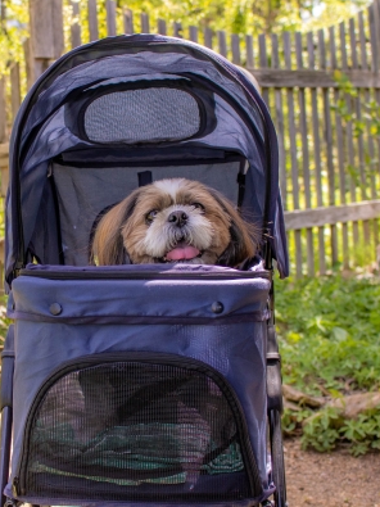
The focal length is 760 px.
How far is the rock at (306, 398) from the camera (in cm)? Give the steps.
Opposite edges: (282, 387), (325, 404)
Real size ≈ 23.2 cm
Size in the image = √((325 - 282)² + (404 - 387)²) = 46 px
Distance = focal length · real size / size in the image = 760 · 23.2 / 46 = 383.3 cm
